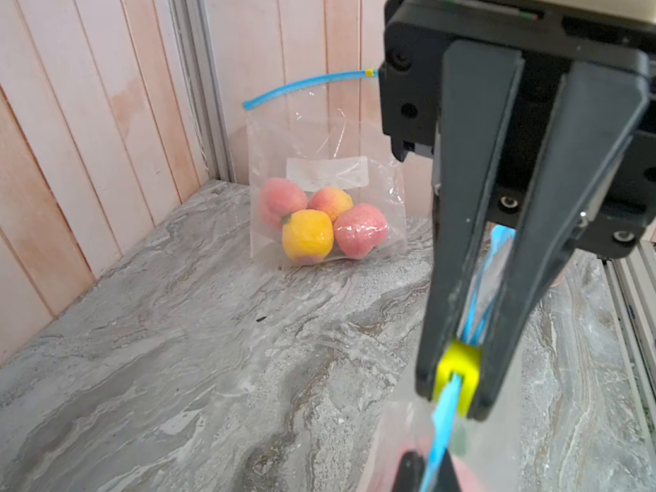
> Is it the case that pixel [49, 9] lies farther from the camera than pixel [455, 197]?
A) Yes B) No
A
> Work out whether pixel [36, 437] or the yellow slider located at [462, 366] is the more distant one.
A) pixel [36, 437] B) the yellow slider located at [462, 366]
A
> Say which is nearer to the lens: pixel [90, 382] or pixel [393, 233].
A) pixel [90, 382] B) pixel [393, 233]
A
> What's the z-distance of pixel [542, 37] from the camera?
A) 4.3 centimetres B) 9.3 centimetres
B
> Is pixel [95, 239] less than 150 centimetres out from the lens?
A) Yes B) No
A
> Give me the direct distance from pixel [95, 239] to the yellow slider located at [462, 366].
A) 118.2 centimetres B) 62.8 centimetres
B
